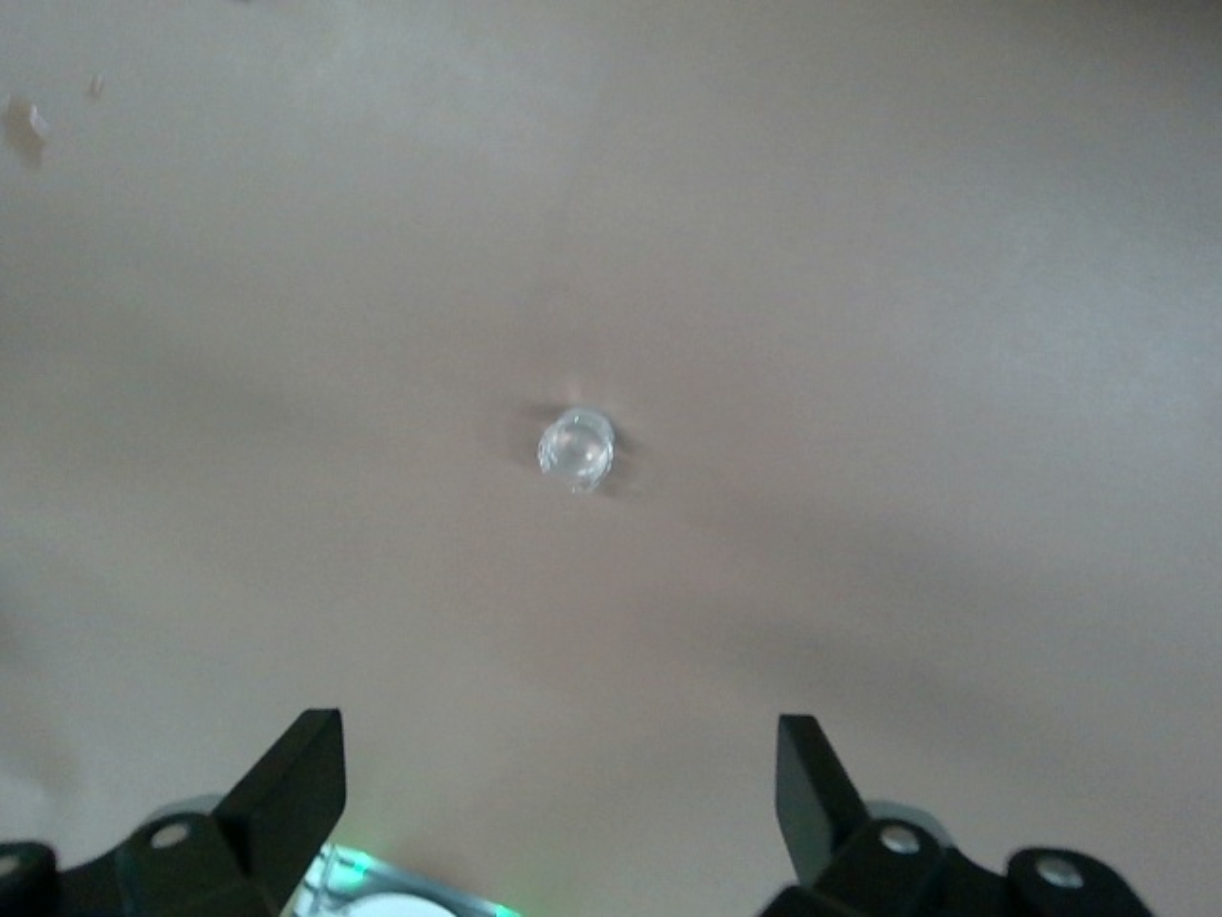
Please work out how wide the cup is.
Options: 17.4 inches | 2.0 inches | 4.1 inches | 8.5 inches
2.0 inches
